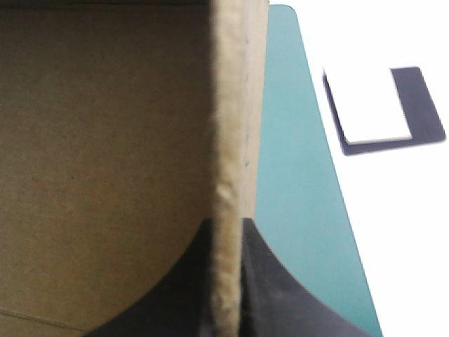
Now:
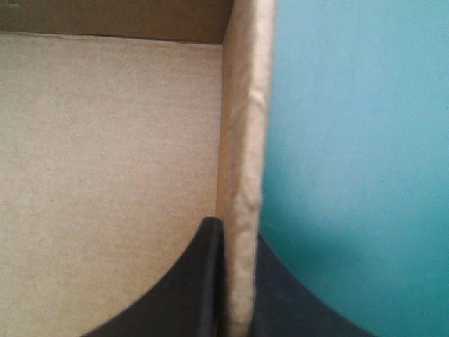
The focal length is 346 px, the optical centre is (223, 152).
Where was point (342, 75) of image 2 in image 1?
[305, 267]
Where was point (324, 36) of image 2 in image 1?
[299, 250]
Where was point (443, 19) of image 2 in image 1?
[342, 251]
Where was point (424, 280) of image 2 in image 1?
out of view
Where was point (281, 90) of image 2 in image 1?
hidden
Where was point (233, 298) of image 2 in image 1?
moved
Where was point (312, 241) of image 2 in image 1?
out of view
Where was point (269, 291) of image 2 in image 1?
on the gripper
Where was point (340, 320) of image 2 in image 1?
on the gripper
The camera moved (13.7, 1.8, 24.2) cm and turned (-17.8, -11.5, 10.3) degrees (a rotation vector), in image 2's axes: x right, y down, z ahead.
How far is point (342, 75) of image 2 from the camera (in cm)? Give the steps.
In image 1: (305, 267)
Lens distortion: small
With the camera's turn undone = (305, 267) rotated by (17.8, 11.5, -10.3) degrees = (388, 137)
Disparity in y = 137 - 75 = 62 px
Pixels from centre = 137 - 152 = -15 px
Depth = (focal length * move down - pixels from centre * move ahead) / disparity = (346 * 1.8 - (-15) * 24.2) / 62 = (622.8 - (-363)) / 62 = 985.8 / 62 = 15.9 cm
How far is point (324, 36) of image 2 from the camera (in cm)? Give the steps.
In image 1: (299, 250)
Lens distortion: small
With the camera's turn undone = (299, 250) rotated by (17.8, 11.5, -10.3) degrees = (380, 121)
Disparity in y = 121 - 36 = 85 px
Pixels from centre = 121 - 152 = -31 px
Depth = (focal length * move down - pixels from centre * move ahead) / disparity = (346 * 1.8 - (-31) * 24.2) / 85 = (622.8 - (-750.2)) / 85 = 1373 / 85 = 16.2 cm
